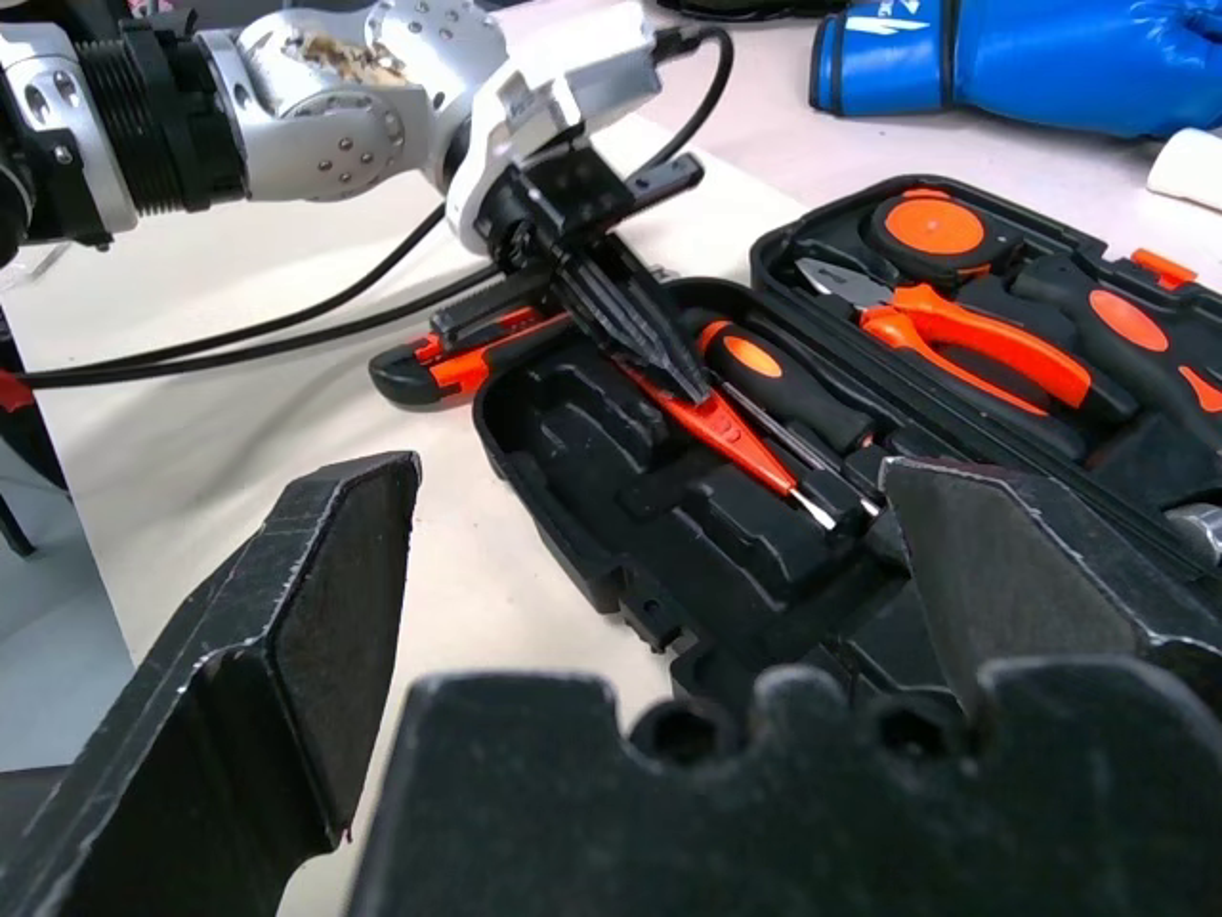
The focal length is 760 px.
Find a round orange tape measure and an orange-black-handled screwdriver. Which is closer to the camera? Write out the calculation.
Round orange tape measure: at (940, 239), depth ≈ 34.6 cm
Orange-black-handled screwdriver: at (745, 358), depth ≈ 30.1 cm
Compare the depths: 30.1 < 34.6
Closer: orange-black-handled screwdriver
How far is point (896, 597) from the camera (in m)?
0.234
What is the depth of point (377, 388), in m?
0.329
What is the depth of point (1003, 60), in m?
0.442
